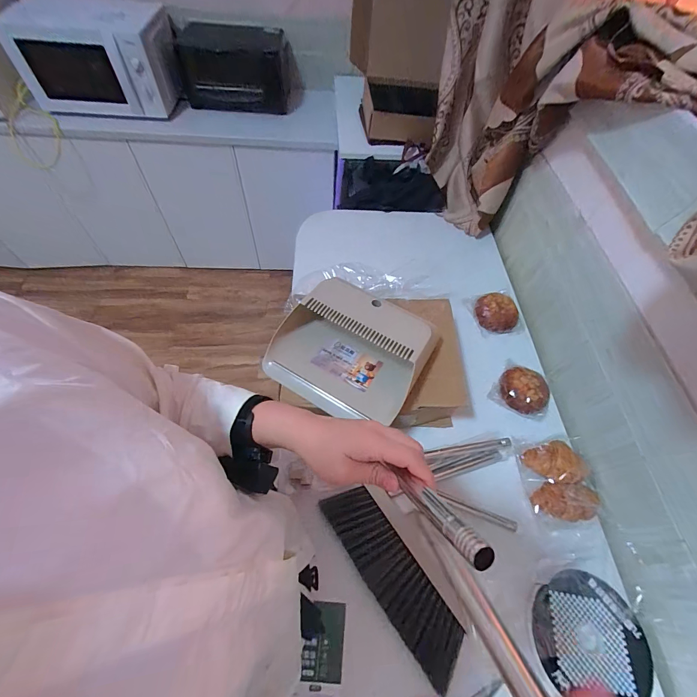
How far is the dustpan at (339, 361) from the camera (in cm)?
63.1
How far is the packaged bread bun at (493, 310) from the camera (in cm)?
84.2
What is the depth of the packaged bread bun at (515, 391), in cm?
72.2
